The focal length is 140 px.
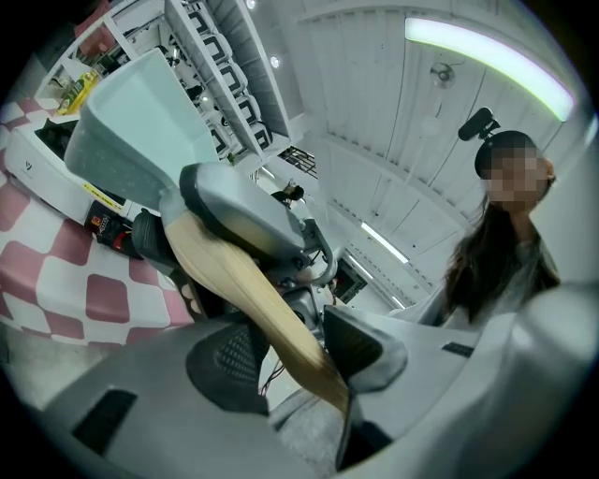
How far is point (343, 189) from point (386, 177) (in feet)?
4.201

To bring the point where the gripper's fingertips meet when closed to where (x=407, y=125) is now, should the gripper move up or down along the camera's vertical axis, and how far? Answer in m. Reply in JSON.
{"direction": "up", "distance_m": 1.329}

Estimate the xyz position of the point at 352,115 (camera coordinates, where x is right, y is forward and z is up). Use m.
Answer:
(0.742, 1.544, 1.762)

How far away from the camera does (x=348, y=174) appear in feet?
8.566

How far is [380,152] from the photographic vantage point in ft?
5.489

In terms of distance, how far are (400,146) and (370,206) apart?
1.509 meters

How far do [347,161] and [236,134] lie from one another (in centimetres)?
192.2

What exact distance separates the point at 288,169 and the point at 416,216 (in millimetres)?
4260

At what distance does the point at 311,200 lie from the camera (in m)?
4.787

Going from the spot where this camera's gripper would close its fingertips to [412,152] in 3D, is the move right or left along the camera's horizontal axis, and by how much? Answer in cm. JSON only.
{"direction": "right", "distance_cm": 135.9}

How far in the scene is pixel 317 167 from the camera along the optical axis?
2.855 metres

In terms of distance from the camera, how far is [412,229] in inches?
84.48

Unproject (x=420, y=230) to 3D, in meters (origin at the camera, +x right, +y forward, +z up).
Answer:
(2.054, 1.974, 0.162)

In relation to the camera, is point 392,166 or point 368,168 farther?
point 368,168

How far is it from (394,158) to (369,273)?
376.6 cm

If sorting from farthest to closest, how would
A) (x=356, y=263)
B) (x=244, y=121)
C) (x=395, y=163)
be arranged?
(x=356, y=263)
(x=395, y=163)
(x=244, y=121)

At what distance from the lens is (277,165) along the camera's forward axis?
4959 millimetres

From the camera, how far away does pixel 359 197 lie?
9.443 feet

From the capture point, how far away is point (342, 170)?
269.2cm

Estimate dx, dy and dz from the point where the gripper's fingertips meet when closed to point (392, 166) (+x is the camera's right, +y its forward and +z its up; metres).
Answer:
(1.278, 1.517, 1.070)

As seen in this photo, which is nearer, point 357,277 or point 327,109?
point 327,109

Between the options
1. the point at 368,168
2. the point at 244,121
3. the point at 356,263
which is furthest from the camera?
the point at 356,263

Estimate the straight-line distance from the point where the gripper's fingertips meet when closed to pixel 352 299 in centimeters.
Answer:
529.7

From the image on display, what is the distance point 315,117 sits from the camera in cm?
183.4

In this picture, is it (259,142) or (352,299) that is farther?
(352,299)

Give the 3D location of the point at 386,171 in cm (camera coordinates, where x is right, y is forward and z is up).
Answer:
(119.5, 167.2, 95.1)

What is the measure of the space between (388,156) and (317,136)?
1.261 metres
